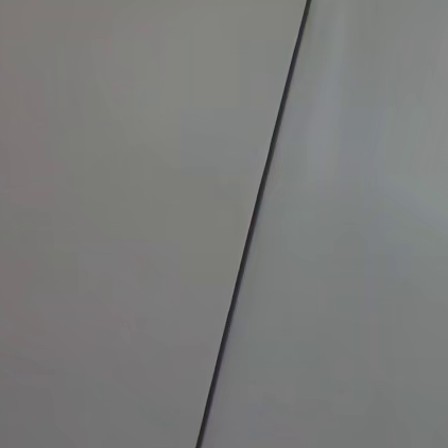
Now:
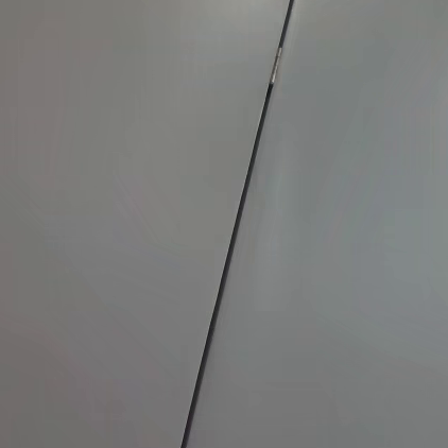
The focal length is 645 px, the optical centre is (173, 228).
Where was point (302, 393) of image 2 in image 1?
[351, 253]
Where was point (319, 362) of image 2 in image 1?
[369, 222]
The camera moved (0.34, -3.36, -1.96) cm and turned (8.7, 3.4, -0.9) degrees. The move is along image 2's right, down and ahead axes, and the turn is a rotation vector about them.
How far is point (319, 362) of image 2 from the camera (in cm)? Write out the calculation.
In image 1: (369, 222)
Lens distortion: small
Without the rotation = (369, 222) rotated by (-8.7, -3.4, 0.9) degrees = (329, 323)
Disparity in y = 323 - 362 = -39 px
Pixels from centre = 323 - 228 = 95 px
Depth = (focal length * move down - pixels from centre * move ahead) / disparity = (645 * (-3.36) - 95 * (-1.96)) / (-39) = (-2167.2 - (-186.2)) / (-39) = -1981 / (-39) = 50.8 cm
